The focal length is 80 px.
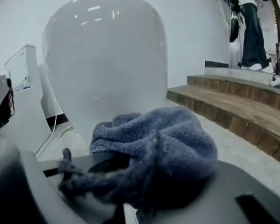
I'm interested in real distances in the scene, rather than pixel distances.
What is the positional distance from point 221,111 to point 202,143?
1.522ft

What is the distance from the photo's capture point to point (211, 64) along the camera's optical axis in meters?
0.870

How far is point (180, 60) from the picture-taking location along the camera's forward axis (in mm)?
765

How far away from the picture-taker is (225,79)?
0.521m

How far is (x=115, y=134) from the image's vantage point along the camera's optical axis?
93 millimetres

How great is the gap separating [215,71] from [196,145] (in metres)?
1.246

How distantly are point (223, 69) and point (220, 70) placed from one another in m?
0.040

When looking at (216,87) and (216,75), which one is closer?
(216,87)

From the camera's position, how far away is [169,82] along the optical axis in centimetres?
82.9

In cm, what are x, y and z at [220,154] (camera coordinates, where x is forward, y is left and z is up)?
(23.6, -31.7, -18.2)

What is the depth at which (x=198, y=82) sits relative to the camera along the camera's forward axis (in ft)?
2.557

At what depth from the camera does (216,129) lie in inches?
13.99

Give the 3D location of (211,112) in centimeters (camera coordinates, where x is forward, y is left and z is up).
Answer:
(40.7, -42.1, -0.8)

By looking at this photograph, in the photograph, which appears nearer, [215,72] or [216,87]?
[216,87]

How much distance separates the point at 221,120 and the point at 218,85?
44.4 cm

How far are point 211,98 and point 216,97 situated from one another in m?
0.040

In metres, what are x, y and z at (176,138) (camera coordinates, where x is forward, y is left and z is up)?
(0.078, -0.035, -0.026)

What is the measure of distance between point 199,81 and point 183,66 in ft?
0.797

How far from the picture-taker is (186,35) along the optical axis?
0.657 m

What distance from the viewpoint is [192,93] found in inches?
23.99
